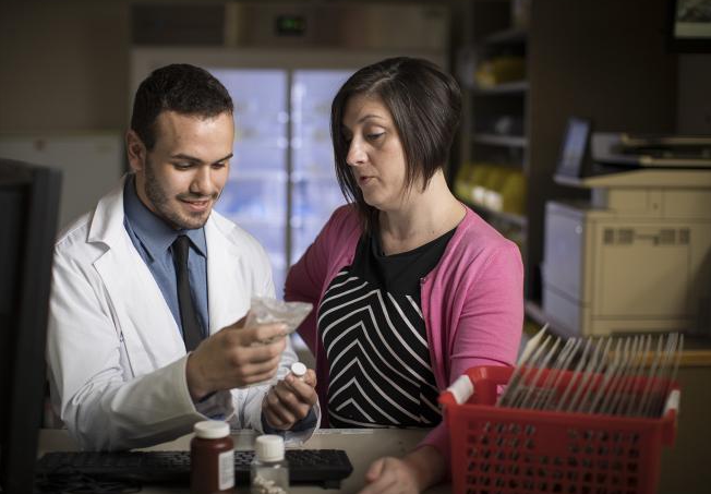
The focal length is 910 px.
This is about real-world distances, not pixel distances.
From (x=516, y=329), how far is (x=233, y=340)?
0.61m

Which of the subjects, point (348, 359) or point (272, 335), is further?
point (348, 359)

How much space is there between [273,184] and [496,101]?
1.62 m

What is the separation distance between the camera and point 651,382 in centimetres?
150

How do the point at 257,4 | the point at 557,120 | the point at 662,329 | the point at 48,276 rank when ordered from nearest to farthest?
the point at 48,276 → the point at 662,329 → the point at 557,120 → the point at 257,4

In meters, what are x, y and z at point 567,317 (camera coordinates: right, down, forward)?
(0.84, 0.28, 3.59)

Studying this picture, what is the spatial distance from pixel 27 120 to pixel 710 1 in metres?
5.09

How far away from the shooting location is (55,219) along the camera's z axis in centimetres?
121

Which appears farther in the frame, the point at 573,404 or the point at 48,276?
the point at 573,404

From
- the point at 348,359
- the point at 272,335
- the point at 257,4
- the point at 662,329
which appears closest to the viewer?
the point at 272,335

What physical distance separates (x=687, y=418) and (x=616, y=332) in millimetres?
400

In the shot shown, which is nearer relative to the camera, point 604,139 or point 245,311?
point 245,311

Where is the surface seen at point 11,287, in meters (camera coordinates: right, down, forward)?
(-0.47, 0.05, 1.23)

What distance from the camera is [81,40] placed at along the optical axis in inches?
263

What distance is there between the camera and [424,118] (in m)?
1.94

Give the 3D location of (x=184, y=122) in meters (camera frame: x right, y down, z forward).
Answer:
(-0.34, -0.25, 1.84)

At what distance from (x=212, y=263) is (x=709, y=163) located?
205cm

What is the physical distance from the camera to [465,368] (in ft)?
5.66

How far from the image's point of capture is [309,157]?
630 cm

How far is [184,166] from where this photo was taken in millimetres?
1842

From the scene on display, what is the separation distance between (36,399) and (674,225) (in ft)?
8.61

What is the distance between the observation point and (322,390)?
2.12 m

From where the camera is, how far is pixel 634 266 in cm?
332
